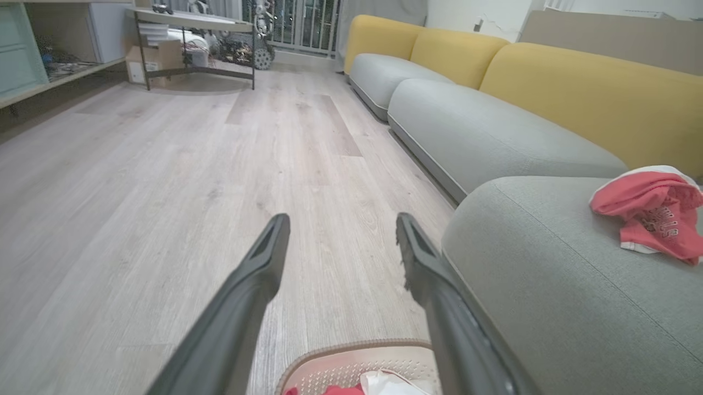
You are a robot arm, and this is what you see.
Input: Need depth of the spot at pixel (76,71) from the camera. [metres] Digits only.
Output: 1.326
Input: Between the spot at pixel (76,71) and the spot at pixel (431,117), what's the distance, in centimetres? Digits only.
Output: 185.2
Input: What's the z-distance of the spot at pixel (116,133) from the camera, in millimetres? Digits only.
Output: 1206
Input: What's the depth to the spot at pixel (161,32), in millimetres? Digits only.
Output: 1809
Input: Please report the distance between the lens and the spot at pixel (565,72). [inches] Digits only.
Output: 49.8
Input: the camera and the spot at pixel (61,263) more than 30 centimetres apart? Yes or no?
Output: yes
